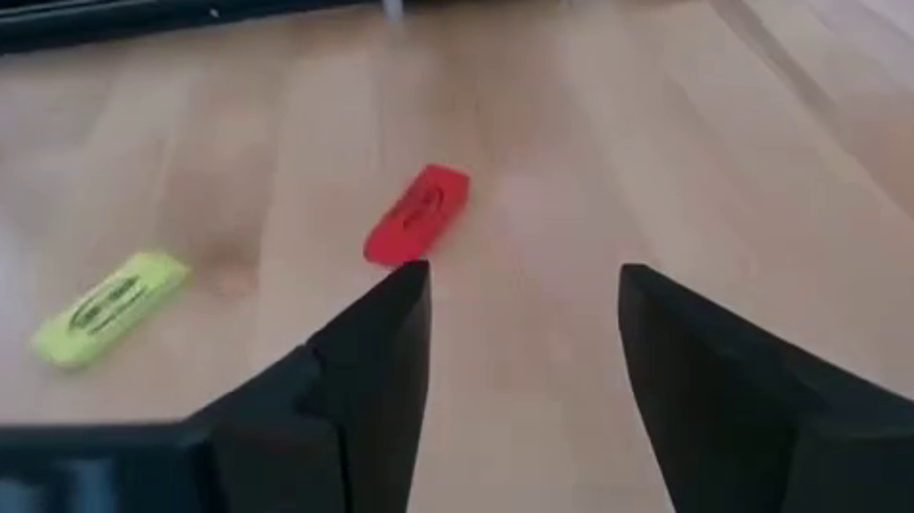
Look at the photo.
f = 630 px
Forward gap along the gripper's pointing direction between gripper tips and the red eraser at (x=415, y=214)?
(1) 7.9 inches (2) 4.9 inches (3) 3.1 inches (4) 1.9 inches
2
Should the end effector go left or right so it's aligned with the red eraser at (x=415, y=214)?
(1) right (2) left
2
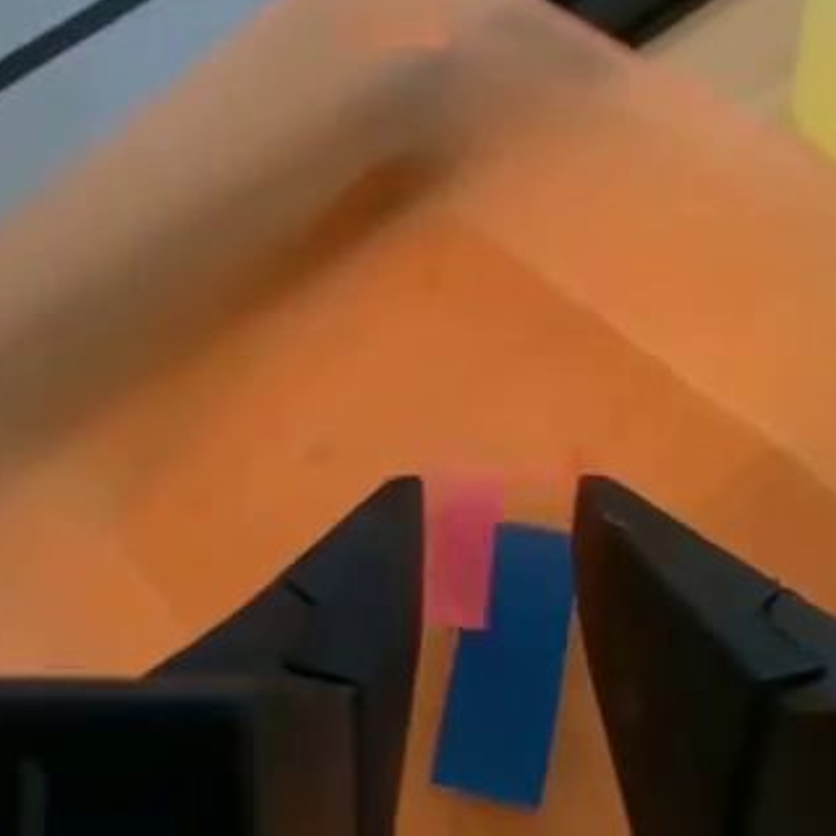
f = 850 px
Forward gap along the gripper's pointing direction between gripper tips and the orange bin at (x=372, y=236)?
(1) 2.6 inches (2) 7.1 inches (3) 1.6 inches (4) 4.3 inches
4
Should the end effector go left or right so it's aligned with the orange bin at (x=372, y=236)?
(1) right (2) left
2
